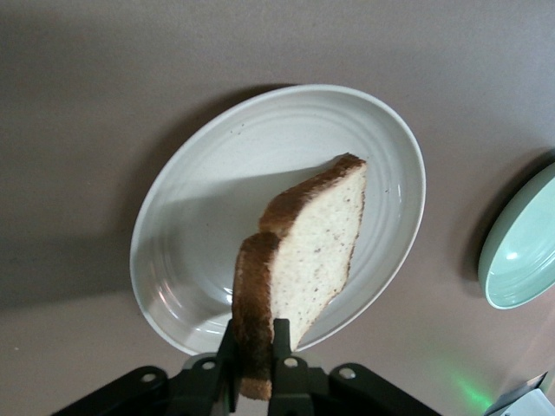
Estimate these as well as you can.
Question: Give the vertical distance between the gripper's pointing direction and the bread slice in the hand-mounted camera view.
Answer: 3.4 centimetres up.

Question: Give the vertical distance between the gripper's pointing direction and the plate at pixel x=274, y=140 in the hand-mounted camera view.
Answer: 10.0 centimetres up.

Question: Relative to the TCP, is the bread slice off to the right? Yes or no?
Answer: Yes.

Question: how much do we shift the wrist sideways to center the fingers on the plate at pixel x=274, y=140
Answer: 0.7 centimetres to the right.

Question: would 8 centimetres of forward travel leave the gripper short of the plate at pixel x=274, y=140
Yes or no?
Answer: No.

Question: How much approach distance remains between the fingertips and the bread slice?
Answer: 0.8 centimetres.

